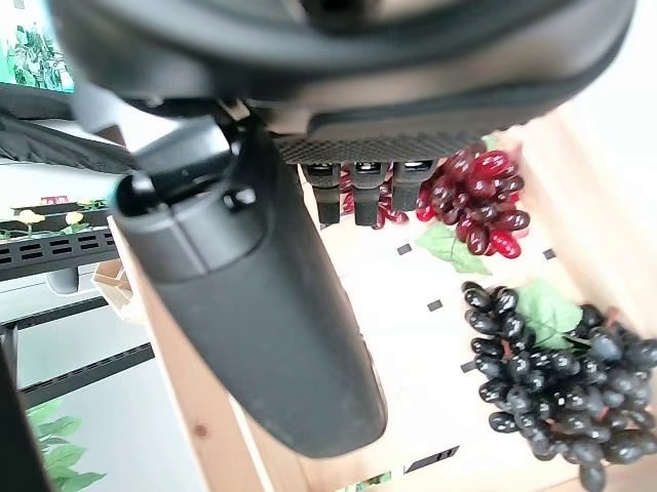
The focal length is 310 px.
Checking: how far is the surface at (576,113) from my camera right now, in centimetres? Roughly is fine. About 21 cm
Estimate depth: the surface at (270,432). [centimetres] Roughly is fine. About 9 cm
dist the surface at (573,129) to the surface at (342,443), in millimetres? About 254 mm
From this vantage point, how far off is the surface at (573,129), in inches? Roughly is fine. About 9 in
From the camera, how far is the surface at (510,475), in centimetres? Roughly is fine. About 26 cm
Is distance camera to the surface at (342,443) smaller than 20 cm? Yep
